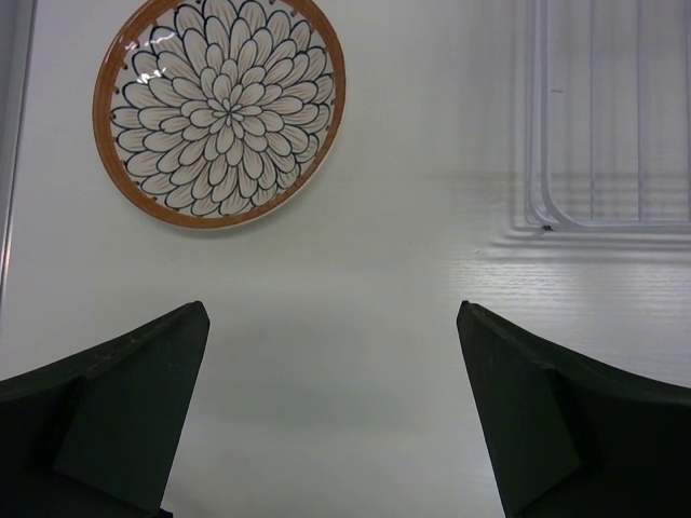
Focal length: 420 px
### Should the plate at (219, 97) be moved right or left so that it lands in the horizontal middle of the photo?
right

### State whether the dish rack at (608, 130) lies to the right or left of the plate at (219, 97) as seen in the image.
right

